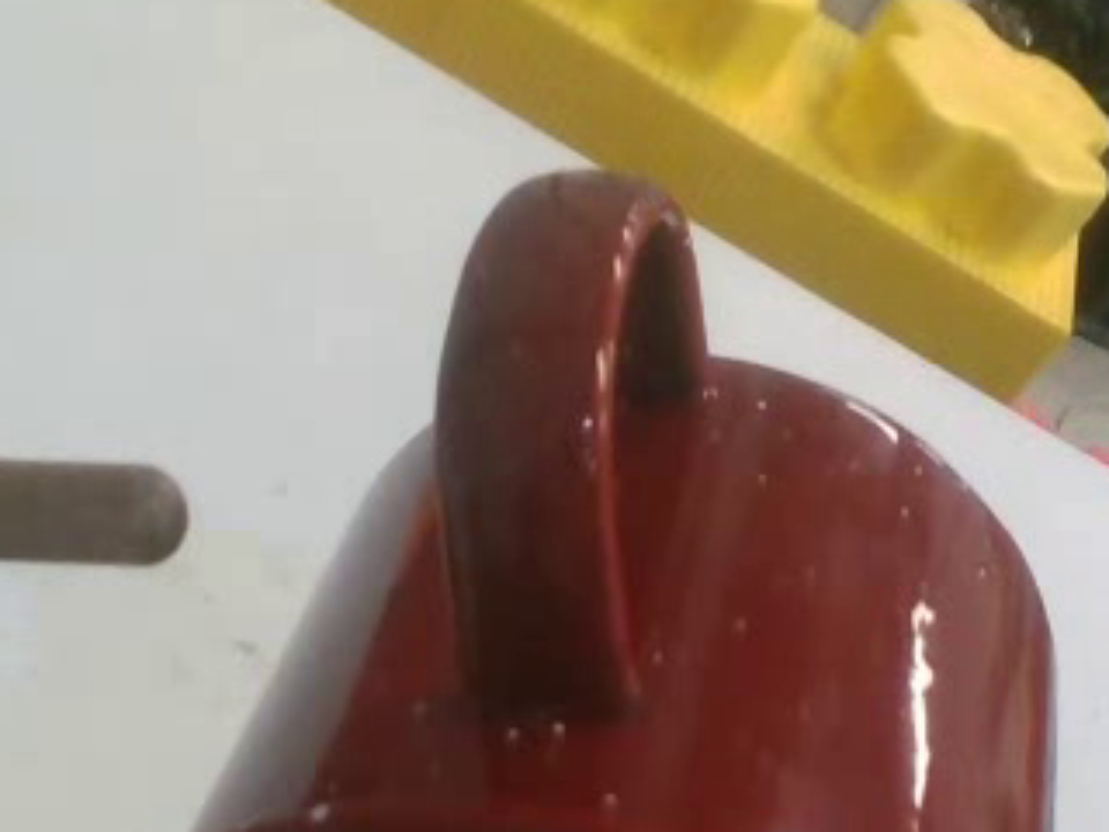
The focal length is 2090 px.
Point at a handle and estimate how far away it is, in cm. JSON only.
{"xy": [573, 324], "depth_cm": 13.6}
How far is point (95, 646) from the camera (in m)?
0.402
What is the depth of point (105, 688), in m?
0.397
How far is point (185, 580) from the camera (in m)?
0.425
